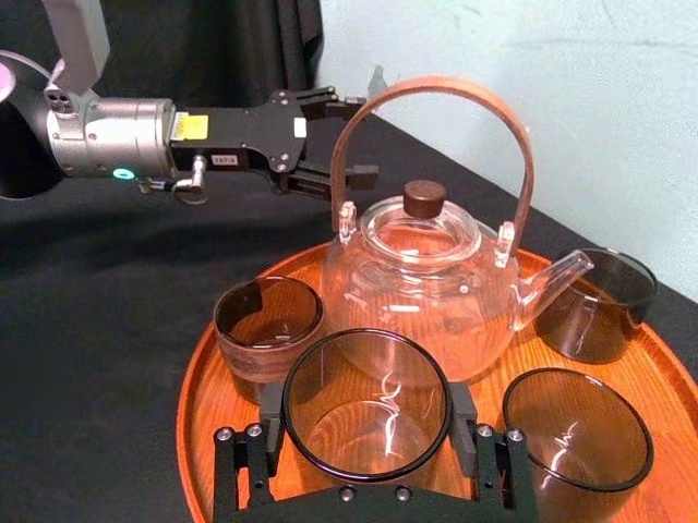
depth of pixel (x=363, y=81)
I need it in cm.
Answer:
~82.0 cm
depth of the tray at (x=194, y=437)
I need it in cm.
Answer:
~26.3 cm
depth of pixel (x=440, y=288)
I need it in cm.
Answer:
~26.0 cm
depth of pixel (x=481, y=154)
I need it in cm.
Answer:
~57.8 cm
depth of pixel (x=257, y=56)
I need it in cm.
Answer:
~93.9 cm
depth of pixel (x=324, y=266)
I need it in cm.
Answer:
~30.6 cm
